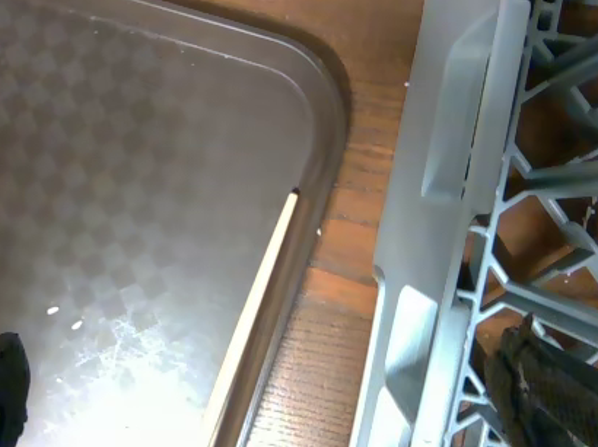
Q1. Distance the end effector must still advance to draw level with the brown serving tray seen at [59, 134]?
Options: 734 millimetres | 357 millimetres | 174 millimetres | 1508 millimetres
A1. 174 millimetres

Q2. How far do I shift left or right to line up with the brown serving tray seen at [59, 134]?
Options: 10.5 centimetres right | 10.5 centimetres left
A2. 10.5 centimetres left

